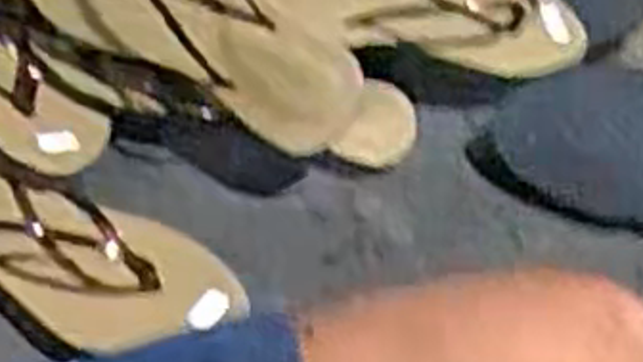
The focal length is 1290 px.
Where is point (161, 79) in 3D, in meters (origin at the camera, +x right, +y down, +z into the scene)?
(-0.096, -0.061, 0.767)

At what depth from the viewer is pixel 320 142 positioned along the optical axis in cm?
76.2

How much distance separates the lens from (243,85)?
2.483ft

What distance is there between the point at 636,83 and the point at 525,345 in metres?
0.489

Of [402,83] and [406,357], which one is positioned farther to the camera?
[402,83]

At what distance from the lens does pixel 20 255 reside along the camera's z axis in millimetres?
713

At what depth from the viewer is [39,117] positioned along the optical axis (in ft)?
2.555

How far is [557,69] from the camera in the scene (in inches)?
32.94

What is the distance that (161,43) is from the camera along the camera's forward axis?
2.488ft

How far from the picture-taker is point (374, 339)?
0.387 m

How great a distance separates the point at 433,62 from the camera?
2.689 ft

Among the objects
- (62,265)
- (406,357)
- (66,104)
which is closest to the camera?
(406,357)

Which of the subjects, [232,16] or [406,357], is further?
[232,16]

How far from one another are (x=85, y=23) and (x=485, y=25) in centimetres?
25.0

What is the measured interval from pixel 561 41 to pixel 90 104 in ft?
0.990

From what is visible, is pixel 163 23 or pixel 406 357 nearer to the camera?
pixel 406 357

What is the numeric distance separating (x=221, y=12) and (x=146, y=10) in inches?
1.75

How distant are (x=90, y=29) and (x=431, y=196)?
23.3 centimetres

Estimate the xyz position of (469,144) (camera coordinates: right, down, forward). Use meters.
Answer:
(0.094, -0.023, 0.821)

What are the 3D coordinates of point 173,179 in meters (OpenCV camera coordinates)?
(-0.092, -0.001, 0.794)

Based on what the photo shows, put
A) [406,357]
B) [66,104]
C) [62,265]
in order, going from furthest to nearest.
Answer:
[66,104]
[62,265]
[406,357]

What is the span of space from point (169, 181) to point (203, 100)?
61 mm

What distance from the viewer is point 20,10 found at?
2.624 ft
